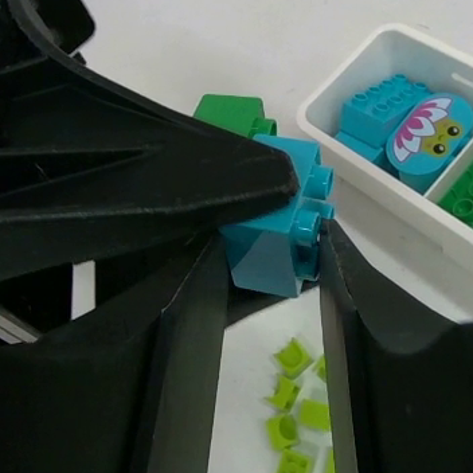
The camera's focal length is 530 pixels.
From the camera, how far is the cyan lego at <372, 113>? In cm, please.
It's roughly 32.3 cm from the lens.
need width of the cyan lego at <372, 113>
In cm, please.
Best guess: 3.1 cm.
